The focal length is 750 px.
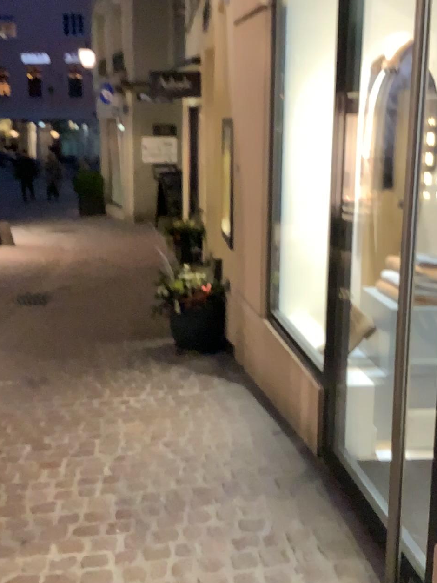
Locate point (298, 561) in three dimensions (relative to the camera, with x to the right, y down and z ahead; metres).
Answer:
(0.26, 0.90, 2.54)

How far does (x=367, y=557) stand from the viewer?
256 cm

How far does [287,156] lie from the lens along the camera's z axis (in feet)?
14.0

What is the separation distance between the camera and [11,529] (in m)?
2.78

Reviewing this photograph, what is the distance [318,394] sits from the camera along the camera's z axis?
3206mm

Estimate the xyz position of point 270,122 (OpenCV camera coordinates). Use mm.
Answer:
(296, -972, 4254)

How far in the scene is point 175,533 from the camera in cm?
273

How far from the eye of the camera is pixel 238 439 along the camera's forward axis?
361 centimetres

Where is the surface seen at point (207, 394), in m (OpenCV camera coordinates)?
(-0.06, 0.59, 4.31)

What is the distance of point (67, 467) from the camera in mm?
3322

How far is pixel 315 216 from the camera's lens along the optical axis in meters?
4.17

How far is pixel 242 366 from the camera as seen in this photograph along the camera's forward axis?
14.9ft

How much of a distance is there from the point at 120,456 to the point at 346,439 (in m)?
1.02

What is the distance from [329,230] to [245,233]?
44.5 inches
